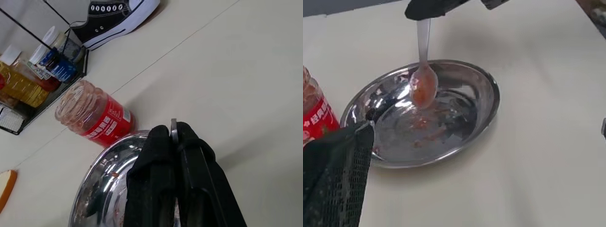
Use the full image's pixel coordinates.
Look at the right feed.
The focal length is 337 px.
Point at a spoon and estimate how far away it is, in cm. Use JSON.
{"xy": [424, 65], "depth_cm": 32.8}
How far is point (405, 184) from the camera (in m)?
0.25
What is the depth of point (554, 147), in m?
0.26
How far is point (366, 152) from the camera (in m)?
0.09
